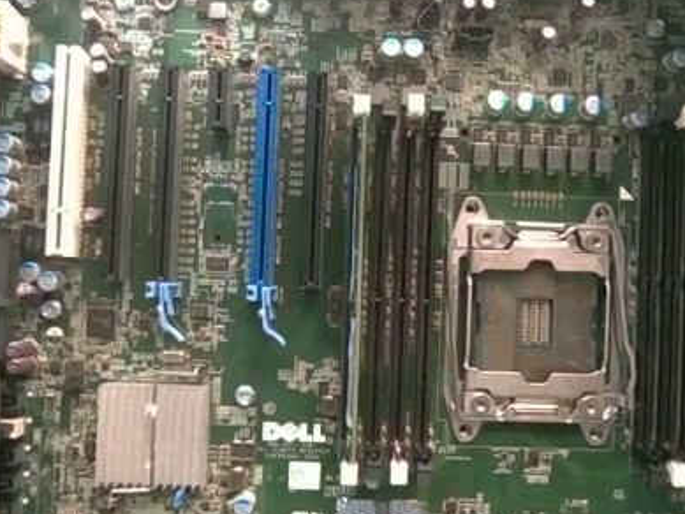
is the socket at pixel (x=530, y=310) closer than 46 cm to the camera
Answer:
Yep
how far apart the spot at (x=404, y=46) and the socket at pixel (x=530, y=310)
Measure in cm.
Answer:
12.6 cm
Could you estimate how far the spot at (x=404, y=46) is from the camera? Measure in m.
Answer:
0.302 m
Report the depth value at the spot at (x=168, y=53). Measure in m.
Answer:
0.300 m
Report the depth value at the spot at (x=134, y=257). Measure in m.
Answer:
0.295 m
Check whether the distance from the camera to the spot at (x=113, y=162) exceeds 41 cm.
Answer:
Nope
